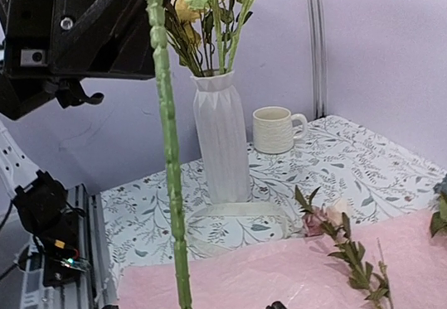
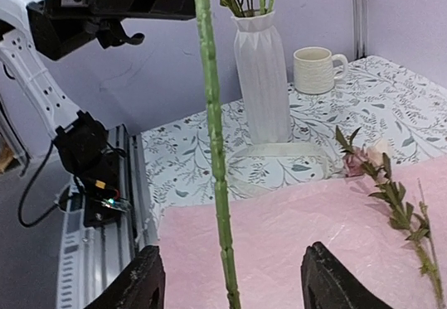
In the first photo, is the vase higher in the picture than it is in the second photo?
no

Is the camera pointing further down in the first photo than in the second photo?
no

